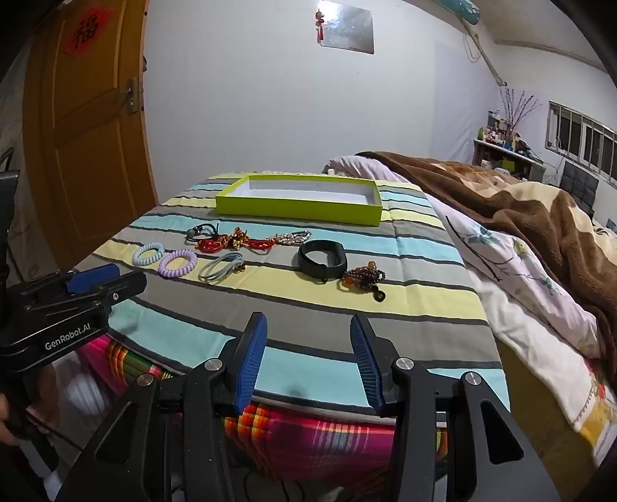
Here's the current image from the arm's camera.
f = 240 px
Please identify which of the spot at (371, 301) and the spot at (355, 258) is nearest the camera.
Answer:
the spot at (371, 301)
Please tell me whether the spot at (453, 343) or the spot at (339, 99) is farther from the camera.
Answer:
the spot at (339, 99)
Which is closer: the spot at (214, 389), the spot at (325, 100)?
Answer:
the spot at (214, 389)
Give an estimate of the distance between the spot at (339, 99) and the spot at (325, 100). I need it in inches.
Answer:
~3.9 inches
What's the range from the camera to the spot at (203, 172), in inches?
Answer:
~51.3 inches
